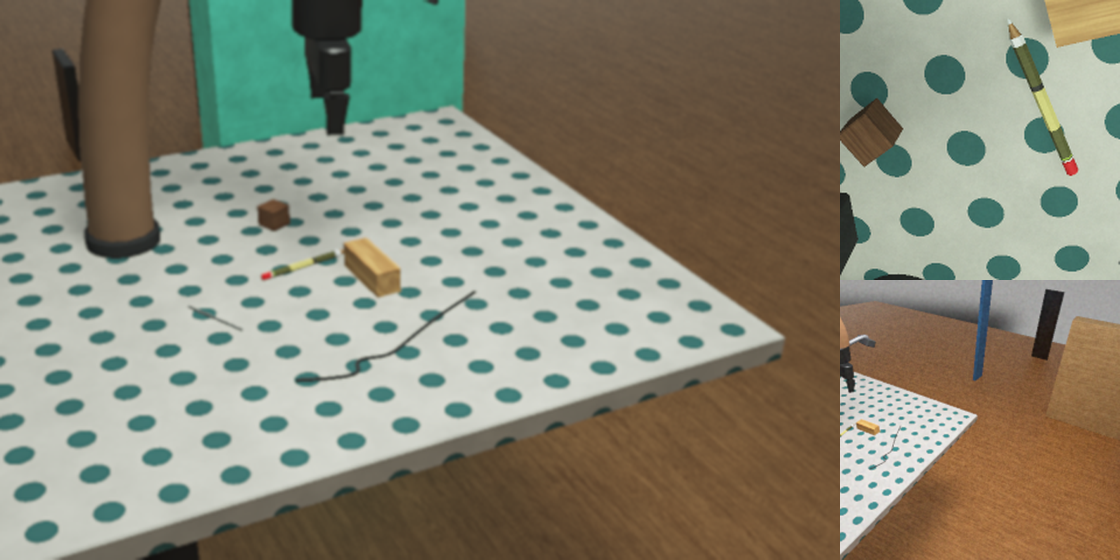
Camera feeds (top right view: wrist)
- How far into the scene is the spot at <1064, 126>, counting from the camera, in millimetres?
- That's 342 mm.
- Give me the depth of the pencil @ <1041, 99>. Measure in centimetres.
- 33 cm, roughly.
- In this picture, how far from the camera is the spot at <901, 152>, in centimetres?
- 37 cm from the camera.
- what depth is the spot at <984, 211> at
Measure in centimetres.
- Roughly 38 cm.
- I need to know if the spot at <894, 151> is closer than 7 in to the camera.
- No.
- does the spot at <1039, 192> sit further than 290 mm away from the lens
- Yes.
